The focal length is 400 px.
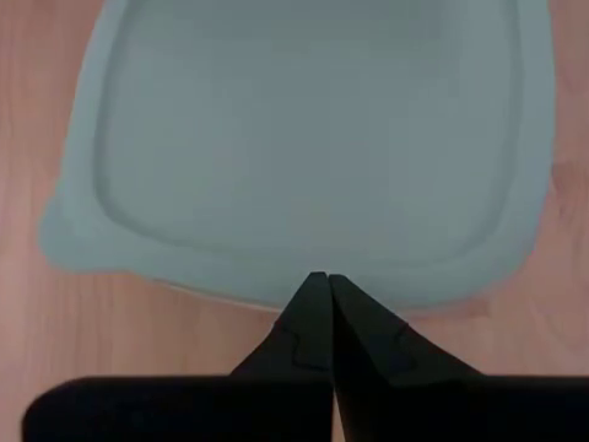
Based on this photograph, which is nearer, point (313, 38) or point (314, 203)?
point (314, 203)

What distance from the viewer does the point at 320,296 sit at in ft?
0.293

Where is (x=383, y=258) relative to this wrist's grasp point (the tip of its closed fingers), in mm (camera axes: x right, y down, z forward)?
(30, -3, 68)

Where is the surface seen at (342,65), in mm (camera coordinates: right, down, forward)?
(25, -80, 206)

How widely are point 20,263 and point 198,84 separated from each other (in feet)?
0.422

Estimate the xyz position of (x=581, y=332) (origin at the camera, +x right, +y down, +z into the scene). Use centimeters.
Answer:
(12.4, 4.8, 17.0)

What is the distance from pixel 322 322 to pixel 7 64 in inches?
10.34

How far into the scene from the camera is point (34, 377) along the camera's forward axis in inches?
7.18

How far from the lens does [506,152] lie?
187 mm

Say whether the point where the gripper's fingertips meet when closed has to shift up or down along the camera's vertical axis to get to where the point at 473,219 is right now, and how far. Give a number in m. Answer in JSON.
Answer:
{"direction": "up", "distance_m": 0.021}

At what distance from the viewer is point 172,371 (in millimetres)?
178

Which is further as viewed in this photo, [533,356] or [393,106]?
[393,106]

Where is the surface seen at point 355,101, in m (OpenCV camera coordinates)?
(0.031, -0.060, 0.200)

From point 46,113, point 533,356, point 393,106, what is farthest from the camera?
point 46,113

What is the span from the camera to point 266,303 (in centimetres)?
17.4

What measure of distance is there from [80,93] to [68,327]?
12.1 cm

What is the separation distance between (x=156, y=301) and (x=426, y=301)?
12.4 cm

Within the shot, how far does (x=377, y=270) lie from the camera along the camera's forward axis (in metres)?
0.176

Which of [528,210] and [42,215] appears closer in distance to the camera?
[528,210]

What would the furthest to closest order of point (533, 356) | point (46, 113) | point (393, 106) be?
1. point (46, 113)
2. point (393, 106)
3. point (533, 356)

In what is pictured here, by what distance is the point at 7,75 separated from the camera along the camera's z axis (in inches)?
9.15

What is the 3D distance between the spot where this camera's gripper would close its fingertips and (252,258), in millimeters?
77

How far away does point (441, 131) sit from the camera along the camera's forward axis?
0.192m

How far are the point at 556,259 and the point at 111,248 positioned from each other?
0.677ft

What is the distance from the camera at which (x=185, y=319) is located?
0.184 metres

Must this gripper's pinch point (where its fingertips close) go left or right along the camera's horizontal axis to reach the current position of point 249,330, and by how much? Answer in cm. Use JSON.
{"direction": "left", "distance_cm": 3.0}

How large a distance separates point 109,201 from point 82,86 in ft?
0.230
